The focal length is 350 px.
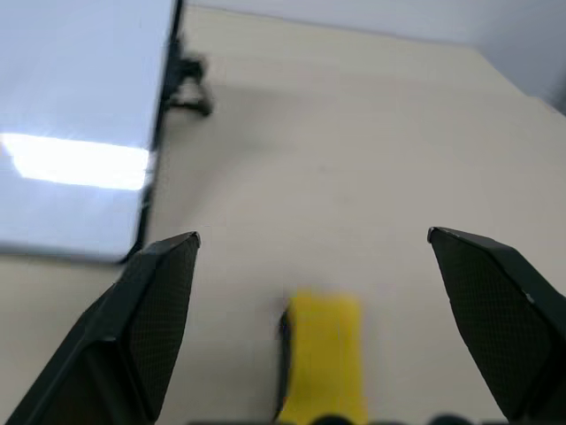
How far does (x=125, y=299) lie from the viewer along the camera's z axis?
6.4 centimetres

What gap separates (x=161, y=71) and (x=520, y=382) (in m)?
0.221

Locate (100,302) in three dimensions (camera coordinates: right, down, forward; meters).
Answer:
(-0.033, 0.017, 0.065)

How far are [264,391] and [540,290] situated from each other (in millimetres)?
119

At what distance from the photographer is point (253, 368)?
155mm

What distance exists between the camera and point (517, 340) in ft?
0.219

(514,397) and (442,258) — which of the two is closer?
(514,397)

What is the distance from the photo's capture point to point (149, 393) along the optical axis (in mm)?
67

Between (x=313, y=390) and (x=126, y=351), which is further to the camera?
(x=313, y=390)

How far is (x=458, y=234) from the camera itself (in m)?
0.090

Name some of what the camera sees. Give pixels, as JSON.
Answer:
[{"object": "yellow eraser", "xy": [322, 354]}]

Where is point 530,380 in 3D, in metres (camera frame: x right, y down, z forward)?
(0.047, 0.031, 0.064)

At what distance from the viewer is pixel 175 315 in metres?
0.083

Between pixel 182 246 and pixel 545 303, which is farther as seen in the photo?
pixel 182 246

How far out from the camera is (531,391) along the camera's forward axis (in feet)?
0.211

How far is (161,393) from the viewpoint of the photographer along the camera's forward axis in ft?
0.241
